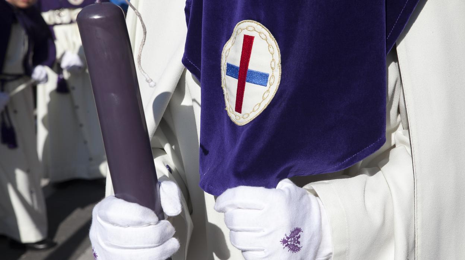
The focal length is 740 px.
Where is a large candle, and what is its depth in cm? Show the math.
Pixel: (120, 105)
Edge pixels: (95, 5), (161, 218)
Size in the image = sqrt((161 - 95)**2 + (218 - 5)**2) = 223 px
Physical size ~ 31.2 cm
Distance from the camera = focal length * physical size / size in the image = 740 * 31.2 / 223 = 103.5 cm
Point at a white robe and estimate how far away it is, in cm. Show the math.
Pixel: (69, 119)
Edge pixels: (72, 12), (72, 178)
Size in the image = 178 - 12 = 166 px
Physical size ~ 90.9 cm
Distance from the camera = focal length * physical size / size in the image = 740 * 90.9 / 166 = 405.2 cm
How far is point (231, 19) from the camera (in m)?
1.188
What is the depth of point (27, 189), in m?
3.216
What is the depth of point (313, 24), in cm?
112.3
